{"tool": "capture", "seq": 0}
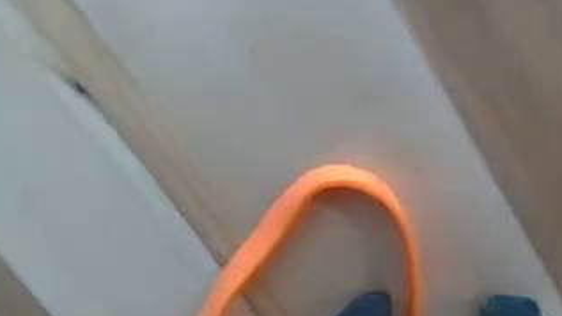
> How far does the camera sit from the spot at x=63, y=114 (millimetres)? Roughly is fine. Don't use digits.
Ninety-seven millimetres
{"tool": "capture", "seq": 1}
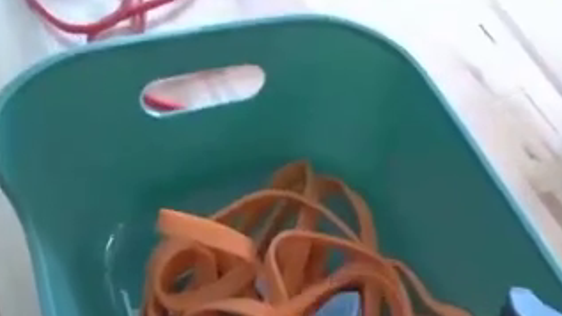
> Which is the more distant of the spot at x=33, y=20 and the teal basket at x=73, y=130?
The spot at x=33, y=20
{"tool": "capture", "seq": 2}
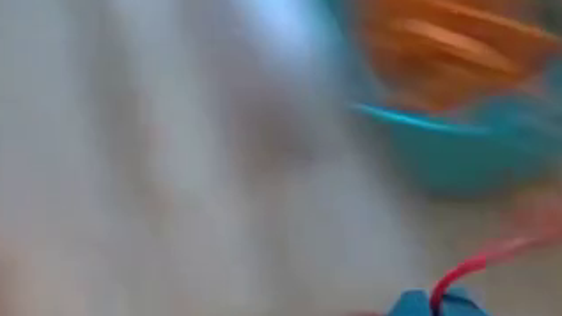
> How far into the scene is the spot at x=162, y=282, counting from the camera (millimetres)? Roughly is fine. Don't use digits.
Two hundred twenty-six millimetres
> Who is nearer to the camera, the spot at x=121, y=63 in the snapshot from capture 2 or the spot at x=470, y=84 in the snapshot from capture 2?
The spot at x=470, y=84 in the snapshot from capture 2
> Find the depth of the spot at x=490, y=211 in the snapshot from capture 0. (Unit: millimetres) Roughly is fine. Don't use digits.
Eighty-seven millimetres
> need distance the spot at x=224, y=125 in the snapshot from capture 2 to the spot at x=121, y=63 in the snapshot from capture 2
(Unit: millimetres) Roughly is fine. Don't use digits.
Seventy-one millimetres
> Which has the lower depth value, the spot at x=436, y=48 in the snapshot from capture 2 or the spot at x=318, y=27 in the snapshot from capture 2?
The spot at x=436, y=48 in the snapshot from capture 2
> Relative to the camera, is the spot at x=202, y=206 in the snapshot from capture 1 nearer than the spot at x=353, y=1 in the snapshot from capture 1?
Yes
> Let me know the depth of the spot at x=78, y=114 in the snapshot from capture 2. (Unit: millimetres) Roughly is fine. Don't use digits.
Two hundred eighty-eight millimetres
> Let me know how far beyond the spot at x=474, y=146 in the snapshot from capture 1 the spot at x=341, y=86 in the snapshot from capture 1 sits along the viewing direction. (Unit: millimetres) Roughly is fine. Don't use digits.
Thirty-four millimetres
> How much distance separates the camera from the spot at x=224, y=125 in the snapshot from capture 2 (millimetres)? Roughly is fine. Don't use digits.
Two hundred sixty millimetres
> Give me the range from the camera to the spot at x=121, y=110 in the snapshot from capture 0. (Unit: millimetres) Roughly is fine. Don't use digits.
Ninety-five millimetres
